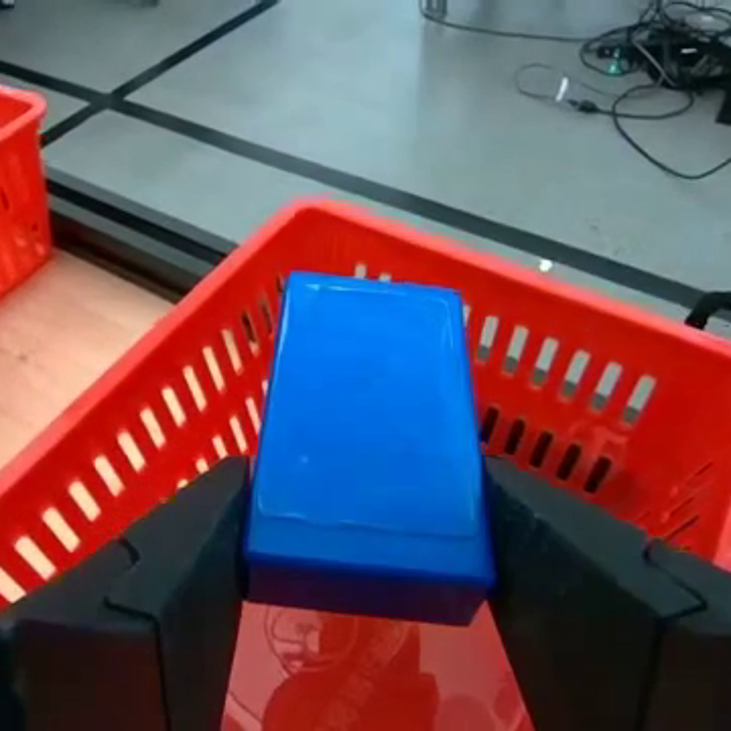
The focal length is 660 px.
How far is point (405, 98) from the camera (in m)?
1.989
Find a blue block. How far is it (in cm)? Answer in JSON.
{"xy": [368, 528], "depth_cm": 8.8}
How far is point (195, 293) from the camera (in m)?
0.144
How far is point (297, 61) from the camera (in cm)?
216.0
